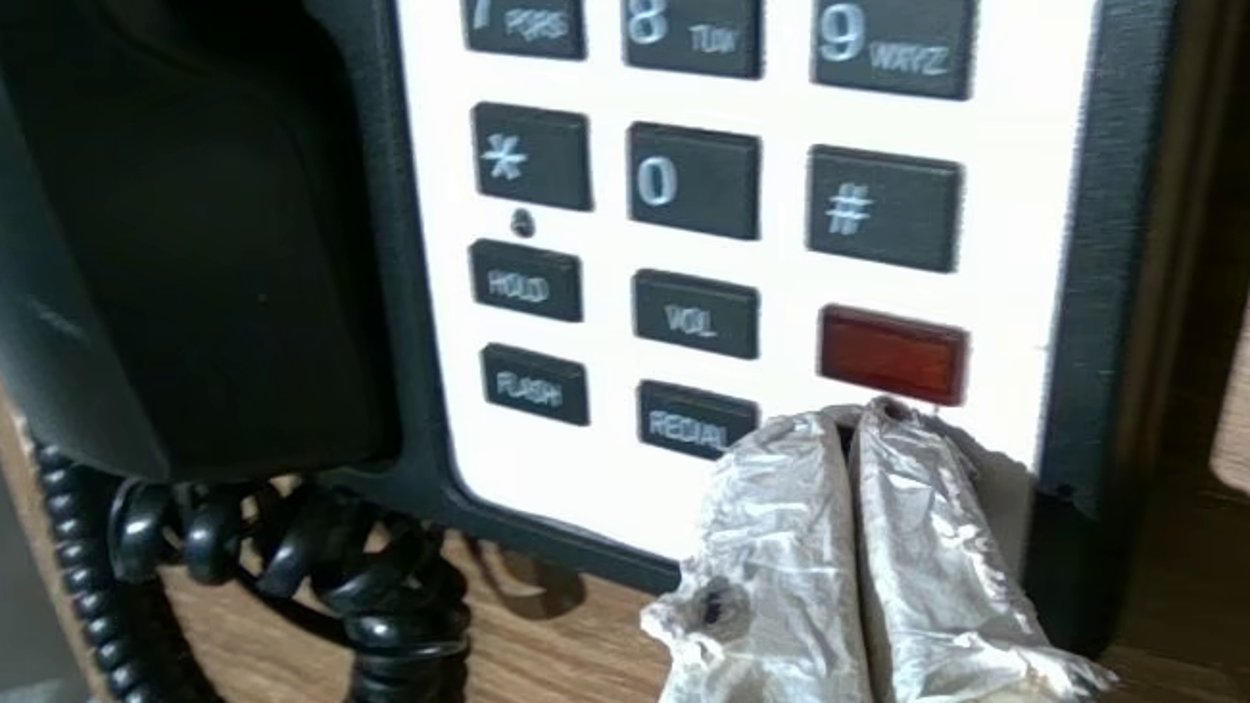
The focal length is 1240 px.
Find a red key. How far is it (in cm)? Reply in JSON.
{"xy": [891, 352], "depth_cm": 11.9}
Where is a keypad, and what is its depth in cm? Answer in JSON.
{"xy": [711, 158], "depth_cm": 11.9}
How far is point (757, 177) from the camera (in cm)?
11.8
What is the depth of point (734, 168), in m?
0.12
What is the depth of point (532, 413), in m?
0.15
